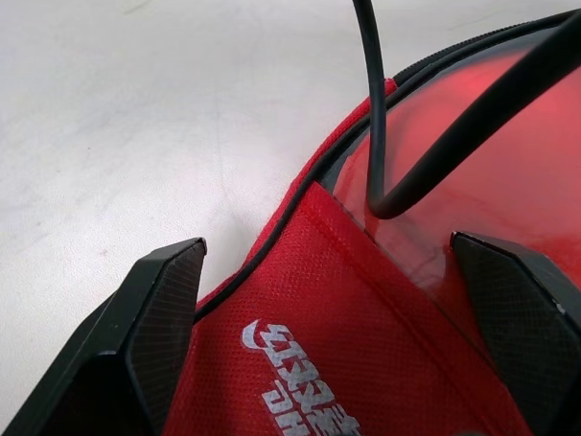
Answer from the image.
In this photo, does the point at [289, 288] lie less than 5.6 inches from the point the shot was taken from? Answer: yes
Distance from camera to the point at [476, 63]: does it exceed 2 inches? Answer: yes
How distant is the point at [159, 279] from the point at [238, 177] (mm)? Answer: 69 millimetres
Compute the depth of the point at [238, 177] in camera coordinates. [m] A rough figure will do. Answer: 0.14 metres
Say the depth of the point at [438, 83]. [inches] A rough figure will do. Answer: 5 inches
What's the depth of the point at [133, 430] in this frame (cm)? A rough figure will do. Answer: 7 centimetres
